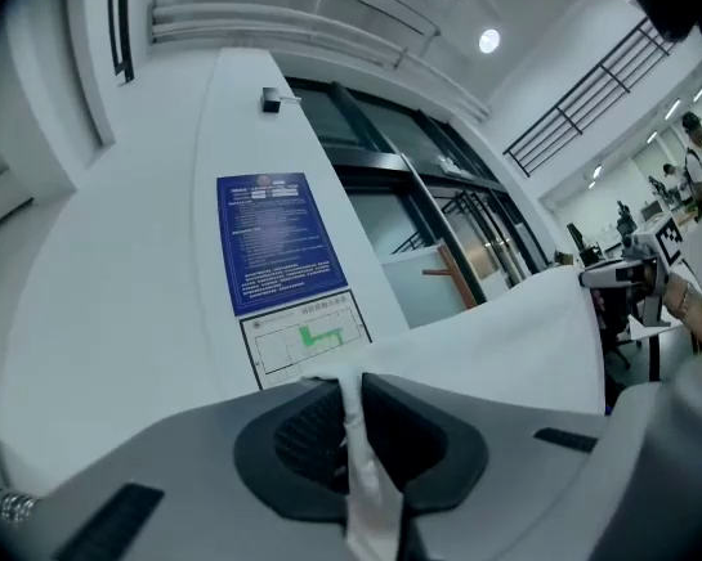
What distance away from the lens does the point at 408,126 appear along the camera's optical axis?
2573mm

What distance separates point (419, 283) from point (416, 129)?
10.010 feet

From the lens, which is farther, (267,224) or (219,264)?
(267,224)

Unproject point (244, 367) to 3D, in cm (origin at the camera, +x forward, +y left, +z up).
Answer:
(37.4, 23.2, -18.9)

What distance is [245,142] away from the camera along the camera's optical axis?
0.612 metres

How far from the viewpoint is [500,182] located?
9.332ft

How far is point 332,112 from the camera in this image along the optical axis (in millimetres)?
1905

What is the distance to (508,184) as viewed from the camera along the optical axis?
2.753 m

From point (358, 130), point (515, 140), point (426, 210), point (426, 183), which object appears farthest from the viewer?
point (515, 140)

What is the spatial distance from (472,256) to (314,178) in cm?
146.3

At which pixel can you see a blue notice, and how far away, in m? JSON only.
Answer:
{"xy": [280, 239], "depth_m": 0.516}

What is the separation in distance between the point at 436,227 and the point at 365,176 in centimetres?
65.7

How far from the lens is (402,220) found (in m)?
1.450

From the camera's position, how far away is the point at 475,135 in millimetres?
2888

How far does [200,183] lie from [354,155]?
1088 mm

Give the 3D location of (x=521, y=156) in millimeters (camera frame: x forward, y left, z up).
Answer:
(3048, -3780, 2784)

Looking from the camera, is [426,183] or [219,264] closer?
[219,264]

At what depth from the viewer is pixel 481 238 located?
1732 mm
